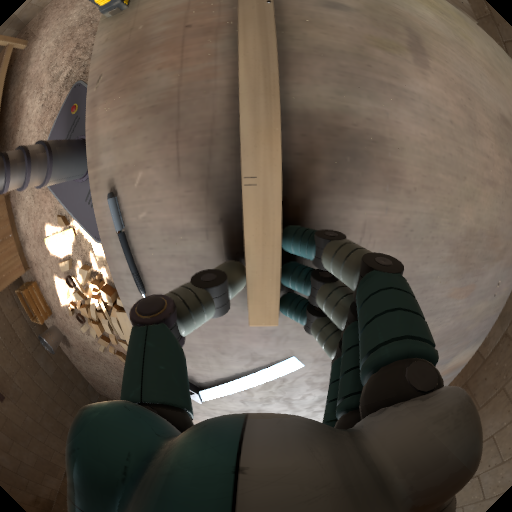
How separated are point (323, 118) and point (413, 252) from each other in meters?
0.183

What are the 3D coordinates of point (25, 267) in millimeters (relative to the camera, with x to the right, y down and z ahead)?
(-2282, 114, 1124)

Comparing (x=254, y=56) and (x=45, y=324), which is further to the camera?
(x=45, y=324)

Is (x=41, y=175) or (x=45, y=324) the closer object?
(x=41, y=175)

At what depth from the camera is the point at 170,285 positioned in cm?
22.8

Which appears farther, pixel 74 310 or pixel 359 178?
pixel 74 310

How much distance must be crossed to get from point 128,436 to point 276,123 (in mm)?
190

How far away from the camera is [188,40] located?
0.114 metres

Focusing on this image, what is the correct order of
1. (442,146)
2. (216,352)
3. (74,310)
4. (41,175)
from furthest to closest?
(74,310)
(41,175)
(216,352)
(442,146)

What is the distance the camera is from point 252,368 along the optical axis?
290 millimetres

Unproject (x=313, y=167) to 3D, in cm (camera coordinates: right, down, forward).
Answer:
(5.2, -7.9, 17.0)

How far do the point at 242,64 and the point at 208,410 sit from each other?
583 millimetres

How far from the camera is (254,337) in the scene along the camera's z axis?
0.847ft

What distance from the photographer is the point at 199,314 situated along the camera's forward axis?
143 mm

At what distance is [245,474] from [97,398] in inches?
159.81

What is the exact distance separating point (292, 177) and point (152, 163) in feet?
0.441

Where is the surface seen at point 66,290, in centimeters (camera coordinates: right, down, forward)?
(-157.9, 28.7, 119.9)

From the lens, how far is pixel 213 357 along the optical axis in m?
0.281

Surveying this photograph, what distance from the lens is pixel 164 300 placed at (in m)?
0.131

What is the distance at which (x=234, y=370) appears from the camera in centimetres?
29.4

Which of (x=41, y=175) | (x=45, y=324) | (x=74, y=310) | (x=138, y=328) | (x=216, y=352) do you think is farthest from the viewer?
(x=45, y=324)

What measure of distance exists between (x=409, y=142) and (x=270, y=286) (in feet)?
0.687

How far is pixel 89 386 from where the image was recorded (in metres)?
2.034
